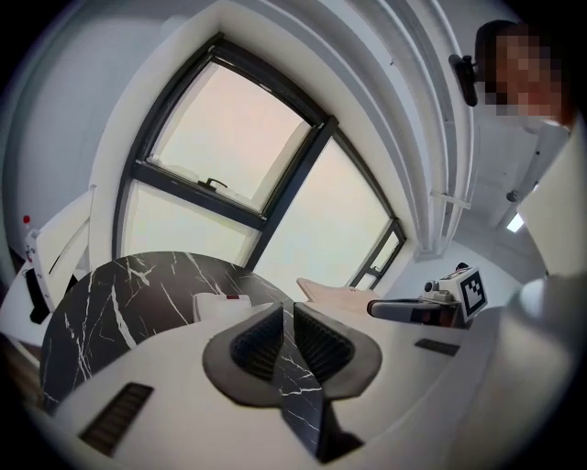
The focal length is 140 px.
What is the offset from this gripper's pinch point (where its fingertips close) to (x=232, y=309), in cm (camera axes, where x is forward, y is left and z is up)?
(20.9, 16.1, -14.0)

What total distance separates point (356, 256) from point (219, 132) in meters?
1.889

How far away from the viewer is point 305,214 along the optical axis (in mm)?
1111

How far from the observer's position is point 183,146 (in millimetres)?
583

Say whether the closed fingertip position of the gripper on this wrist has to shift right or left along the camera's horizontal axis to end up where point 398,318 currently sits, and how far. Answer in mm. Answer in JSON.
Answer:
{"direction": "right", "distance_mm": 135}

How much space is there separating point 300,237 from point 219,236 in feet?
2.097

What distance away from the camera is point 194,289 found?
0.372m

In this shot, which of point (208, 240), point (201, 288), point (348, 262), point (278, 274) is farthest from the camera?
point (348, 262)

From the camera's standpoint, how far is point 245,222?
0.875 m

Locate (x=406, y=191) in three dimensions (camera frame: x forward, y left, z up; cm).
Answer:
(111.6, -114.9, 44.0)

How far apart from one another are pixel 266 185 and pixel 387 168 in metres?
0.995

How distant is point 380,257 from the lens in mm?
2095

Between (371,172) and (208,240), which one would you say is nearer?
(208,240)

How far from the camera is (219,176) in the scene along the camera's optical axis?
747 millimetres

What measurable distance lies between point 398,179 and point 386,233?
1013 mm

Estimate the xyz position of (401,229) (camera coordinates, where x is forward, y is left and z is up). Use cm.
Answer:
(199.6, -186.2, 9.3)

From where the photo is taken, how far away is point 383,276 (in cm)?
232.0

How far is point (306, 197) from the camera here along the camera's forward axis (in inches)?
41.56

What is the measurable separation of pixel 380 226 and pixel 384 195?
476 millimetres

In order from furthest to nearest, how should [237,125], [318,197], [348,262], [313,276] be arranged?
[348,262] → [313,276] → [318,197] → [237,125]

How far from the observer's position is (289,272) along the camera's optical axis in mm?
1292

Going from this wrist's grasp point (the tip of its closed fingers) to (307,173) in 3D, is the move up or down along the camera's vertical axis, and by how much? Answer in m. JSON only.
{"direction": "up", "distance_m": 0.462}

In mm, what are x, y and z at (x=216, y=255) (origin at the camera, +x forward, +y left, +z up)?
(922, 536, -146)

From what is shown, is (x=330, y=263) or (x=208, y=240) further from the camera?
(x=330, y=263)

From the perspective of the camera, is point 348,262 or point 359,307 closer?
point 359,307

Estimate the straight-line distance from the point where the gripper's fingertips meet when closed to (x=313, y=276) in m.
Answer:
1.449

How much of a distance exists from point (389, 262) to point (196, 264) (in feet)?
9.511
